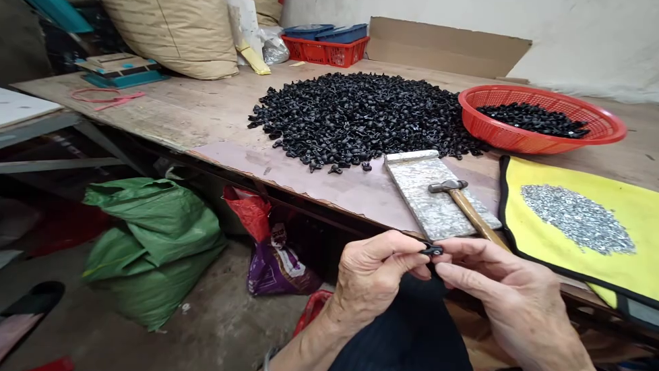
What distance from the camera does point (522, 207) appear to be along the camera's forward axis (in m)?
0.32

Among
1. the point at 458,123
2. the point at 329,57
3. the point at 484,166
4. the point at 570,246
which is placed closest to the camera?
the point at 570,246

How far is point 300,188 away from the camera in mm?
373

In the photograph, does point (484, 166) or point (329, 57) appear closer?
point (484, 166)

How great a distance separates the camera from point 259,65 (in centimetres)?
75.3

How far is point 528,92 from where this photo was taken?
1.536 ft

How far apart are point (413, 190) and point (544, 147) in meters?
0.28

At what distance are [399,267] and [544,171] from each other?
41.2 cm

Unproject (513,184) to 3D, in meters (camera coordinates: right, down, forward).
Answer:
(0.332, -0.002, 0.357)

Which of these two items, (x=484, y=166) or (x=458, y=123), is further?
(x=458, y=123)

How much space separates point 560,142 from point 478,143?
0.13m

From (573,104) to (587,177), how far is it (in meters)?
0.25

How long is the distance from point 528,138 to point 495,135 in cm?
5.3

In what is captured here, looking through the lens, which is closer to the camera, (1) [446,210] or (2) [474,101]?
(1) [446,210]

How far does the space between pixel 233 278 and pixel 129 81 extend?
1.01 m

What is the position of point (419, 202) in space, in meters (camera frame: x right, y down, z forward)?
(0.142, 0.034, 0.328)

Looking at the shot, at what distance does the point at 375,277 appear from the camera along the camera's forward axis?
0.19m

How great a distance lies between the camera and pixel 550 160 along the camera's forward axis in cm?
41.6

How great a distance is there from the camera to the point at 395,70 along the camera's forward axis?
0.78m

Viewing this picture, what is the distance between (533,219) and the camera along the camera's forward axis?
304 millimetres

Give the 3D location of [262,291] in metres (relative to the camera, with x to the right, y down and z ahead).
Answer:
(-0.226, 0.474, 0.813)

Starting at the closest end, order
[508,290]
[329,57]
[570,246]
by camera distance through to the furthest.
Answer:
[508,290] → [570,246] → [329,57]

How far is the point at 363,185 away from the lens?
374 mm
